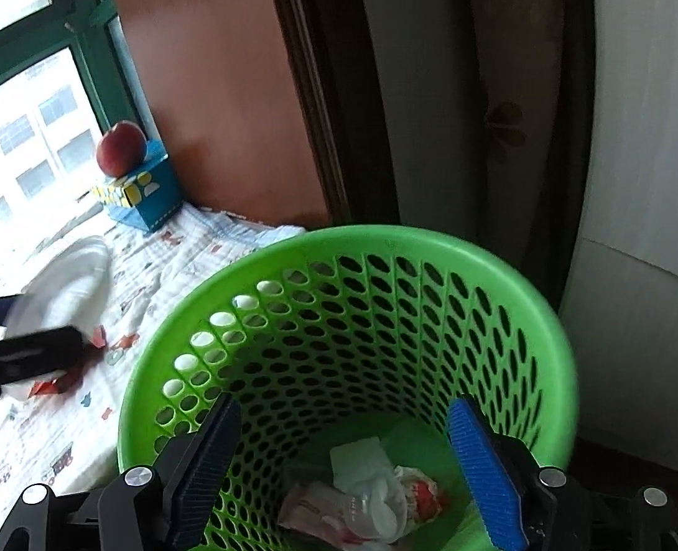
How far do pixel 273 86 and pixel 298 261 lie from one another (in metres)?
0.152

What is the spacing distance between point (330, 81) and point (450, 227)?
0.355 metres

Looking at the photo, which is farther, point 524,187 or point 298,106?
point 524,187

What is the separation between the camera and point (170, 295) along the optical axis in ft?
1.238

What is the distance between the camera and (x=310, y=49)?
10.41 inches

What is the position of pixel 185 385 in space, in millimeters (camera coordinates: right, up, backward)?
(-112, -78, -255)

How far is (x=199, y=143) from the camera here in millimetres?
426

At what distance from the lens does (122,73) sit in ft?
2.385

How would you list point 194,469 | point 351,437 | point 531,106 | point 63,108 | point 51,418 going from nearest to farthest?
point 194,469, point 51,418, point 351,437, point 531,106, point 63,108

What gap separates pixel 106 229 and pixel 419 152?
0.558 m

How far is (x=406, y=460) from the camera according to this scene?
0.365 m

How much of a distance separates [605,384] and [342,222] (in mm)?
532

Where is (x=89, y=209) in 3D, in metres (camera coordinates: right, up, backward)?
(-0.541, 0.153, -0.697)

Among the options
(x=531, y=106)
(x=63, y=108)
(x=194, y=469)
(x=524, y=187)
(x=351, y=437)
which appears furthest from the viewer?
(x=63, y=108)

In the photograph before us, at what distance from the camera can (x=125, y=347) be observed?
33.2 centimetres

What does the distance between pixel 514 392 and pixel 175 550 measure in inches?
9.02

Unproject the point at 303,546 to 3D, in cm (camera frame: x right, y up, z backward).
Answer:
(-3.4, -25.1, -29.0)

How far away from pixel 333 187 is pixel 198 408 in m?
0.220

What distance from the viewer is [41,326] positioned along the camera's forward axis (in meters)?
0.178

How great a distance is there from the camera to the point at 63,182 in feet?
2.456

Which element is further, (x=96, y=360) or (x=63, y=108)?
(x=63, y=108)

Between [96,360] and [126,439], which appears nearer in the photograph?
[126,439]

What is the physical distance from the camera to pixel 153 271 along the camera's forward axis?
43.7 centimetres
